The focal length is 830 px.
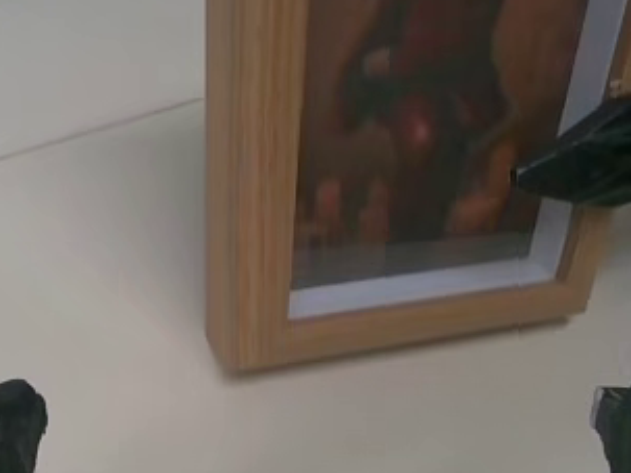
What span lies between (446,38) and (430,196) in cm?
3.9

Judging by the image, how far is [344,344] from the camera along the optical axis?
22.5cm

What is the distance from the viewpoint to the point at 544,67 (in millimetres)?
221

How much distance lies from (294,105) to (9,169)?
4.63 inches

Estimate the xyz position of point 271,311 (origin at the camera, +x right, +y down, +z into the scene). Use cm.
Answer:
(-1.1, 1.9, 20.9)

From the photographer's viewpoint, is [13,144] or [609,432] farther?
[13,144]

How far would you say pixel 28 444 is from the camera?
0.314ft

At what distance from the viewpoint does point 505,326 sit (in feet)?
0.833

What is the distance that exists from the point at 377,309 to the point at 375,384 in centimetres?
2.3

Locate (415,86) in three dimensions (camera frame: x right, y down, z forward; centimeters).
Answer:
(2.8, -4.2, 24.5)

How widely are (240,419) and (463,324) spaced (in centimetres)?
7.1

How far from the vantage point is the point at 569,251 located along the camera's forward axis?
9.40 inches

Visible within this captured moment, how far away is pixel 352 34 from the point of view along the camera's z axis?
225 millimetres

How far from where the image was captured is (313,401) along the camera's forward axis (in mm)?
224

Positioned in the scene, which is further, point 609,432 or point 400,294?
point 400,294

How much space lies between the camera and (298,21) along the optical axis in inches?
8.49

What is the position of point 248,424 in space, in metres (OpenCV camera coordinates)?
(-0.018, 0.050, 0.215)

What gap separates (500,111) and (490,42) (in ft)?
0.060

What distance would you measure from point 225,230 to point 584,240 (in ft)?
0.335

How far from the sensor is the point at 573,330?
260 mm

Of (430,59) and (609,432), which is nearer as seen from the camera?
(609,432)
